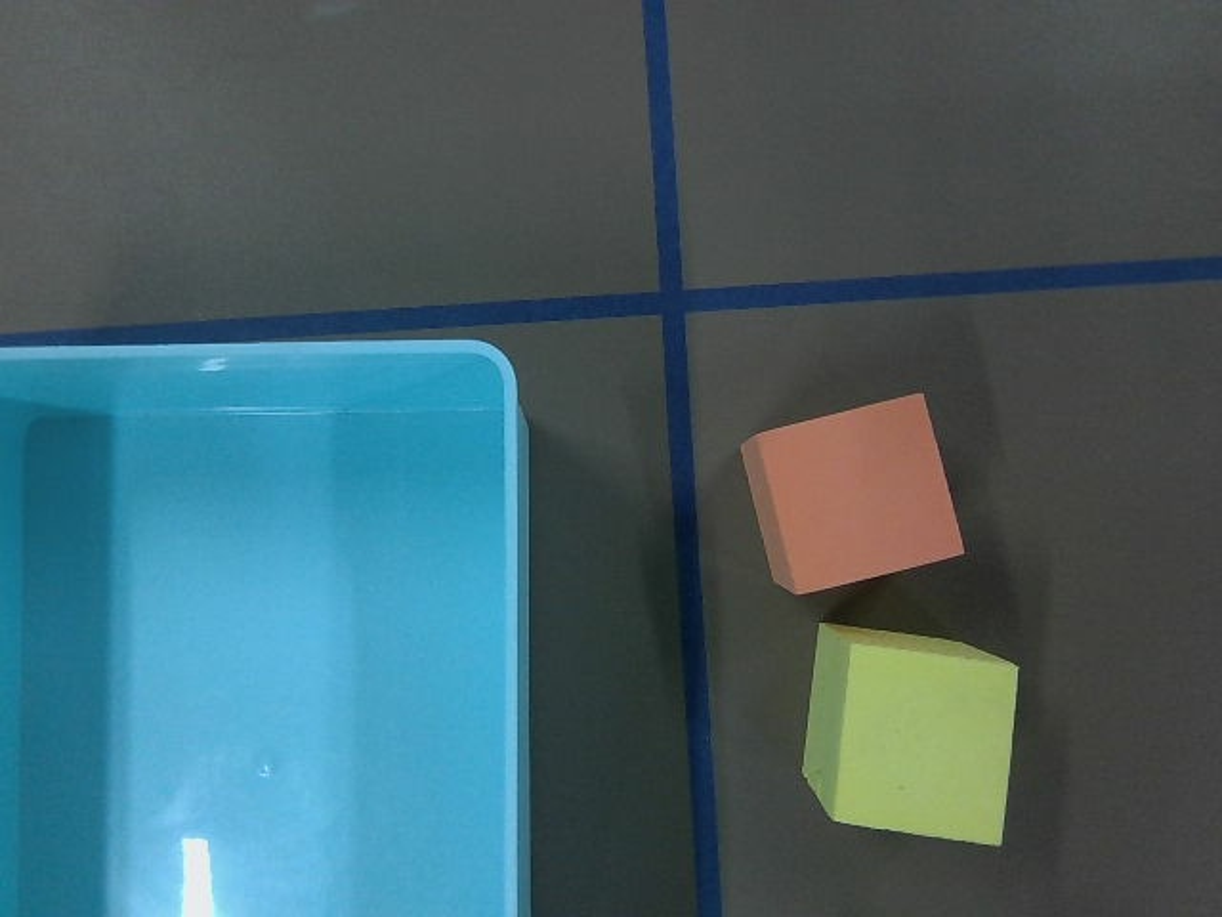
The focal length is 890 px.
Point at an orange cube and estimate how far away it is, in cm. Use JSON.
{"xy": [850, 495], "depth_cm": 32.5}
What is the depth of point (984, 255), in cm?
38.4
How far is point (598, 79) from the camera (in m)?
0.394
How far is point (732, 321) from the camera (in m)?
0.387
